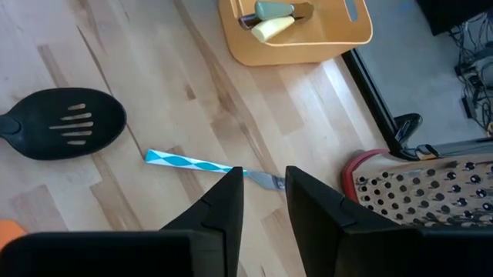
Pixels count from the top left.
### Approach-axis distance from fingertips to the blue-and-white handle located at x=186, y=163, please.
156 millimetres

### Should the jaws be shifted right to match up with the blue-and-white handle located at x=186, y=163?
no

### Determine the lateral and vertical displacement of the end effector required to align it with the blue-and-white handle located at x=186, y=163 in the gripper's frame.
left by 77 millimetres, down by 71 millimetres

